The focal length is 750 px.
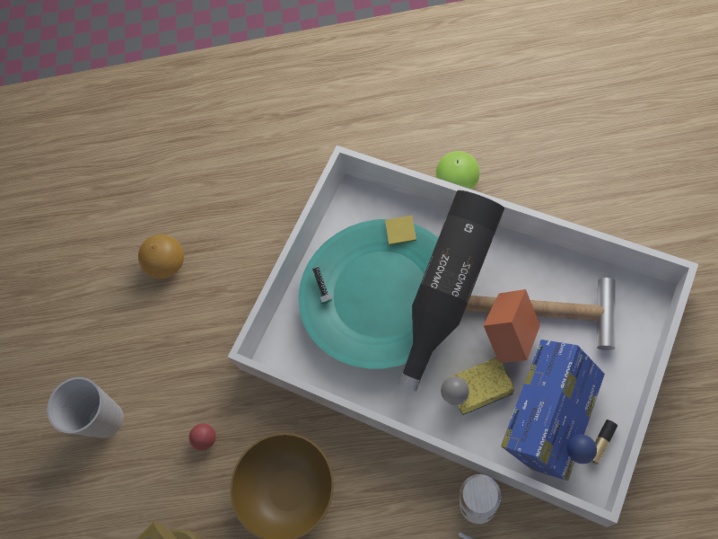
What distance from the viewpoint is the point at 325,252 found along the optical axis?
125.3cm

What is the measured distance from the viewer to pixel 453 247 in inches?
43.02

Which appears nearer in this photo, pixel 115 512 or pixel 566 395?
pixel 566 395

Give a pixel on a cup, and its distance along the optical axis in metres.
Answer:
[82, 409], 1.196 metres

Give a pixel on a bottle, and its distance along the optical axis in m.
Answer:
(450, 278), 1.089 m

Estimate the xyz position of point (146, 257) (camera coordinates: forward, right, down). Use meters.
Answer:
(1.248, -0.352, -0.020)

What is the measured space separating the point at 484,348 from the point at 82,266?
71.4 centimetres

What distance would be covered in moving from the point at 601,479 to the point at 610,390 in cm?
13.3

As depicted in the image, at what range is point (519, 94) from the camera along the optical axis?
4.461 ft

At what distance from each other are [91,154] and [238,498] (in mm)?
717

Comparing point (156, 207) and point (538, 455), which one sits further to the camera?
point (156, 207)

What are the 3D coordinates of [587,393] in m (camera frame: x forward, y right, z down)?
(1.082, 0.328, 0.178)

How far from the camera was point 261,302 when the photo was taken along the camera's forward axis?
3.878 ft

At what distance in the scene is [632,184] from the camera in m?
1.26

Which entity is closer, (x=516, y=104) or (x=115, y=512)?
(x=115, y=512)

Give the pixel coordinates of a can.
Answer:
(479, 499)

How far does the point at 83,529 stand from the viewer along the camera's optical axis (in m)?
1.15

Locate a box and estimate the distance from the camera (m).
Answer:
[553, 408], 1.027 m

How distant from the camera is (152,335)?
1265mm

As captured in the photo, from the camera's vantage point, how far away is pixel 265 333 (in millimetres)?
1238

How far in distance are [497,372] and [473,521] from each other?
0.718 feet
